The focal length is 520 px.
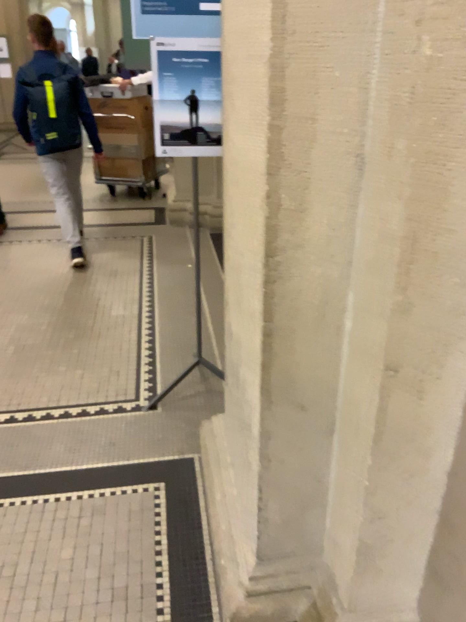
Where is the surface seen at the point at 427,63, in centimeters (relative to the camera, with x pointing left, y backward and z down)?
(-27, -72, -34)

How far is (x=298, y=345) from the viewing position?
1.09 metres

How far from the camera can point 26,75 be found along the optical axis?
3672 mm

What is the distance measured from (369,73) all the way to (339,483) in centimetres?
85

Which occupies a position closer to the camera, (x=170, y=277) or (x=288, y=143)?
(x=288, y=143)

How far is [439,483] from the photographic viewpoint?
1.07 meters

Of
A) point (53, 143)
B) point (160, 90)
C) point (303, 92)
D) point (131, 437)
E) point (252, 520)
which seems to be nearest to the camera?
point (303, 92)

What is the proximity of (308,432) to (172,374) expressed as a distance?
1.54 meters

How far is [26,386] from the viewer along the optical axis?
2568 millimetres

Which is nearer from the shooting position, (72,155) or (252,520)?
(252,520)

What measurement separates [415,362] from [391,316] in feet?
0.35

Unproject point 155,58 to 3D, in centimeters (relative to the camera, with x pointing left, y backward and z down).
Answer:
(29, -193, -93)

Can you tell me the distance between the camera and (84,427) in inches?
90.1

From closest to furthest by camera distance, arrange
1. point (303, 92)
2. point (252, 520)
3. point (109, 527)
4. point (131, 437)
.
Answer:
1. point (303, 92)
2. point (252, 520)
3. point (109, 527)
4. point (131, 437)

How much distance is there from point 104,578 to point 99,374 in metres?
1.20

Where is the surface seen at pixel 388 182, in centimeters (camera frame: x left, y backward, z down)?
(-25, -85, -21)

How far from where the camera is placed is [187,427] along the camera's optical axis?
2291 mm

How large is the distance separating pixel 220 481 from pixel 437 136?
1.26 meters

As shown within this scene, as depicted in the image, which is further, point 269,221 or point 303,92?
point 269,221

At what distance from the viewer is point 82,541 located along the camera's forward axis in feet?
5.71

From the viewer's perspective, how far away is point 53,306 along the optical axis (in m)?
3.41

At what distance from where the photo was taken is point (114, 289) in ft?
12.0

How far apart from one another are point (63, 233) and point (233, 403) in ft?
9.72
